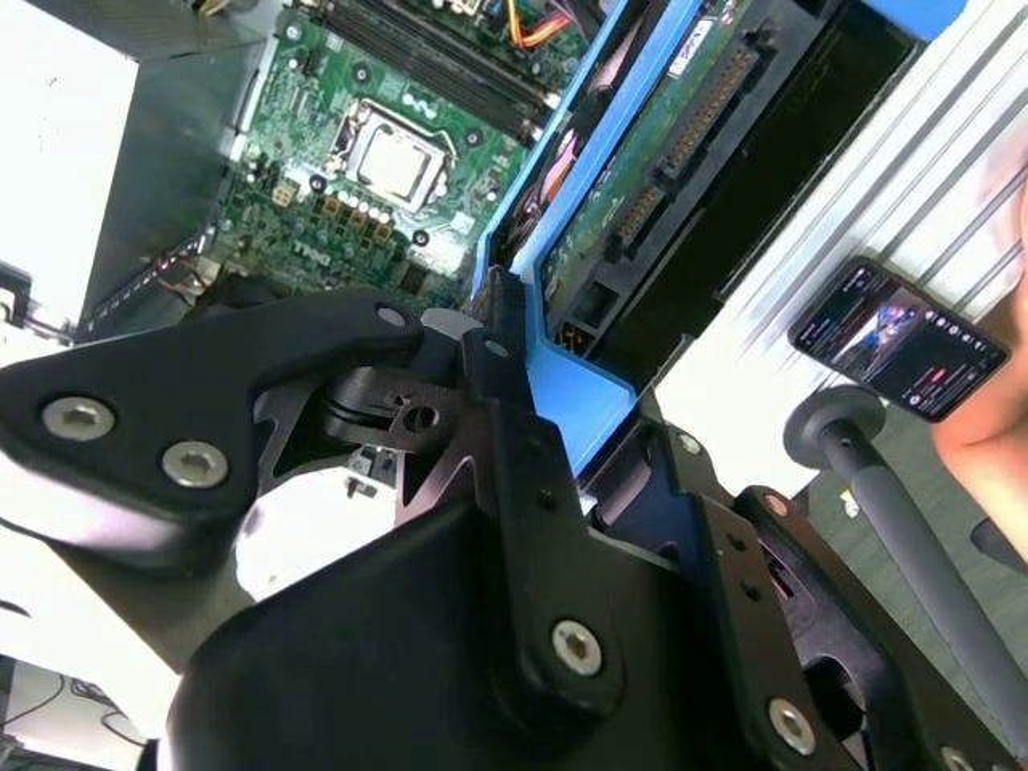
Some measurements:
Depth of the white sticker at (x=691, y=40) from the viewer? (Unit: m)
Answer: 0.124 metres
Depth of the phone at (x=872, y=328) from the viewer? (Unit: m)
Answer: 0.467 metres
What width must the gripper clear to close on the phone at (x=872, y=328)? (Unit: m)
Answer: 0.081 metres
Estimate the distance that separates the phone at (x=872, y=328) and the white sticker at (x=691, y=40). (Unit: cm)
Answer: 41.4 centimetres
